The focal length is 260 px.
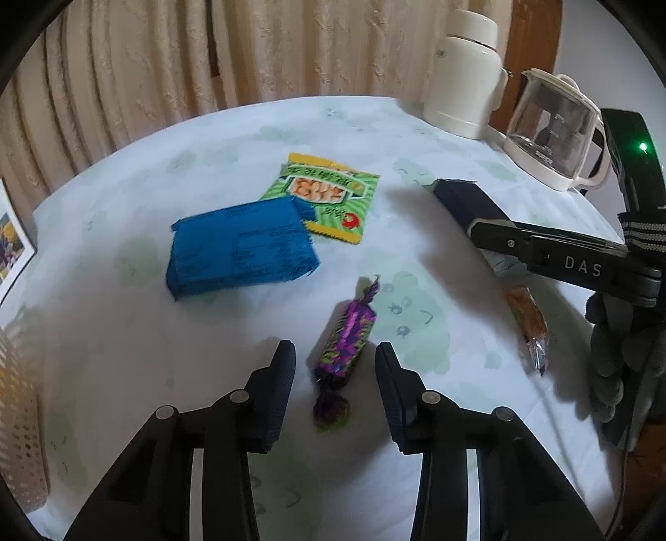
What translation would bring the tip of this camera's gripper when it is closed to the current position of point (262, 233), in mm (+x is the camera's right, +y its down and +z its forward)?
(-40, -62, 8)

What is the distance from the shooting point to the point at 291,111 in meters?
0.325

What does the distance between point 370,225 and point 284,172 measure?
3.51 inches

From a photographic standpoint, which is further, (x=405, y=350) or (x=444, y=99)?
(x=444, y=99)

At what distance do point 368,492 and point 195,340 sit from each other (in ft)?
0.400

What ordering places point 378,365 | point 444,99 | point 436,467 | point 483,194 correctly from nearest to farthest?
1. point 436,467
2. point 378,365
3. point 483,194
4. point 444,99

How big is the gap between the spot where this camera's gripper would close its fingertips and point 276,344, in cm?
3.0

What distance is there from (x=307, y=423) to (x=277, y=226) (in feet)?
0.342

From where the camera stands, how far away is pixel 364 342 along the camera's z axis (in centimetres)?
12.8

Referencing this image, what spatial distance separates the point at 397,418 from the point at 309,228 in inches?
5.45

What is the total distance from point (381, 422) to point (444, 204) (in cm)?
18.8

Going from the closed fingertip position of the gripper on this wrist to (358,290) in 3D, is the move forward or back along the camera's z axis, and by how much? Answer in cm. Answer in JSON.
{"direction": "forward", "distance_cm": 2.4}

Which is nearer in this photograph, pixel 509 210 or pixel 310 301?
pixel 310 301

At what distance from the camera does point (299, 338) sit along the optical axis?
13.4cm

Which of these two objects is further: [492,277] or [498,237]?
[492,277]

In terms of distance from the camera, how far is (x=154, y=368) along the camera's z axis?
11.6 cm

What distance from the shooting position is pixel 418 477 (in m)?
0.091

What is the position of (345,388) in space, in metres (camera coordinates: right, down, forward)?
(0.006, 0.052, 0.119)

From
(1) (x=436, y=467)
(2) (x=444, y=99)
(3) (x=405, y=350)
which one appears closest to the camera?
(1) (x=436, y=467)

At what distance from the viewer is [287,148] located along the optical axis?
0.877 ft

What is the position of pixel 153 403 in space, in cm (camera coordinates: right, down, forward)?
(-9.9, 6.7, 10.3)

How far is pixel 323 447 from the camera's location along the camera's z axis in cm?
10.0

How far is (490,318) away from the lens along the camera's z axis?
5.67 inches

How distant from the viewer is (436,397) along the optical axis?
0.251ft

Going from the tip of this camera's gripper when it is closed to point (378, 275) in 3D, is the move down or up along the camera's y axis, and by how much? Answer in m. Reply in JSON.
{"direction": "up", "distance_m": 0.039}

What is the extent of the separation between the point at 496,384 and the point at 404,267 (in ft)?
0.318

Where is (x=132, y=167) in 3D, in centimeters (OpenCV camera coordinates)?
(-28.4, -16.2, 25.0)
